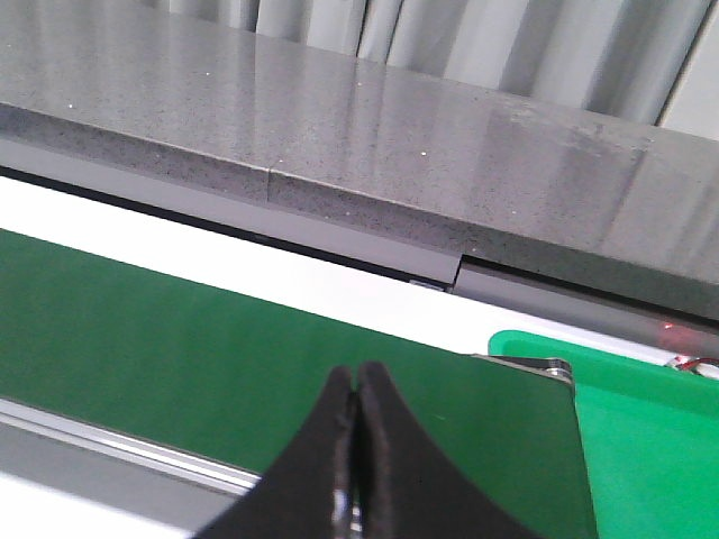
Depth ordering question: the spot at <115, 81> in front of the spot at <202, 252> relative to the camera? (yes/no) No.
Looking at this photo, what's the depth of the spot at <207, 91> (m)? The depth is 0.756 m.
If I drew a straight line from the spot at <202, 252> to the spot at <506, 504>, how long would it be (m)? ~0.403 m
